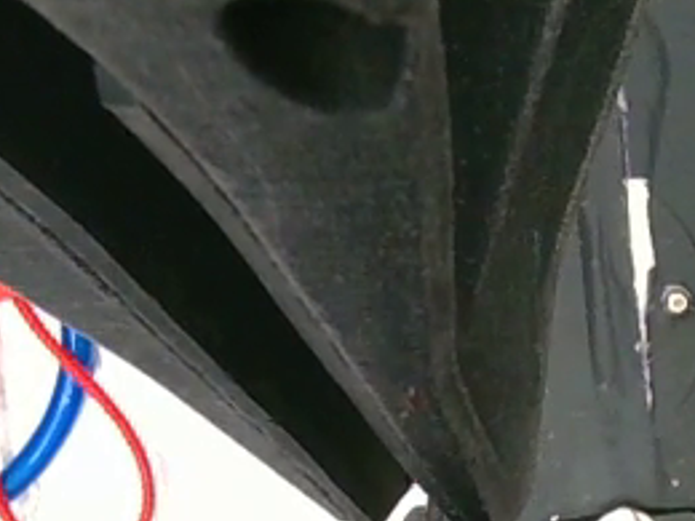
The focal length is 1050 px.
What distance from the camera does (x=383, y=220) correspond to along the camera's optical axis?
6.3 centimetres

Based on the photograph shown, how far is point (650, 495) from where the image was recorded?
0.408 metres

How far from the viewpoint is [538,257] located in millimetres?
103

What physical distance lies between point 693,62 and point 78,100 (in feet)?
1.206

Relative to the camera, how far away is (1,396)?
427 millimetres

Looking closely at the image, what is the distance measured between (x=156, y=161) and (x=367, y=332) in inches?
0.74

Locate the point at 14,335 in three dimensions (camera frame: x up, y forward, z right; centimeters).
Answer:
(-3.0, 42.6, -12.7)

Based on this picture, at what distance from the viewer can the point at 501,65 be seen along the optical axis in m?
0.078

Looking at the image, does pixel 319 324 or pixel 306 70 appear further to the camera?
pixel 319 324

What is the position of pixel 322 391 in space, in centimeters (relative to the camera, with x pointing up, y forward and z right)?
(-1.2, 9.9, -0.2)

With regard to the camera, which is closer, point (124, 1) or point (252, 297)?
point (124, 1)

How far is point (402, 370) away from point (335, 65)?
33 millimetres

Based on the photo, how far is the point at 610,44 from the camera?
97 millimetres

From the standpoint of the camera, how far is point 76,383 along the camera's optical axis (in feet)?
1.372

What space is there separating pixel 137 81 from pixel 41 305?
35 millimetres

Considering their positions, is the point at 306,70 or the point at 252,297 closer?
the point at 306,70

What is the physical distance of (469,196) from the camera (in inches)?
3.17

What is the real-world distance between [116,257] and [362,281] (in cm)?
1.7

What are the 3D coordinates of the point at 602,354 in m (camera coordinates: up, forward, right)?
(-0.037, 0.409, 0.102)

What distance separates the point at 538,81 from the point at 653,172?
34.0 centimetres

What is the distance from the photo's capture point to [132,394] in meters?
0.424
